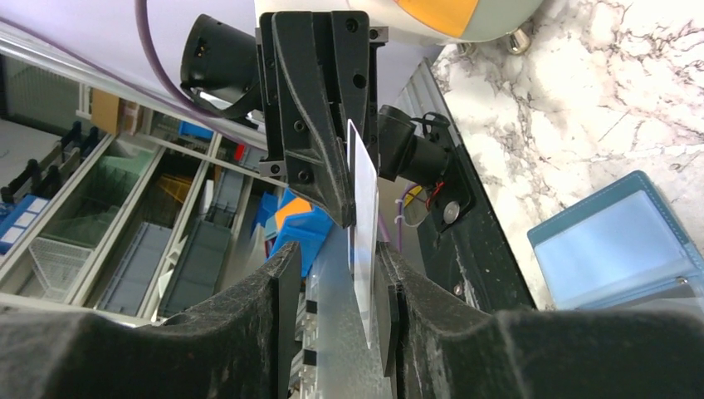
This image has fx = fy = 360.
<question>fingertips to the white credit card at pixel <363, 232> under 0.03 m? True or false?</question>
<answer>True.</answer>
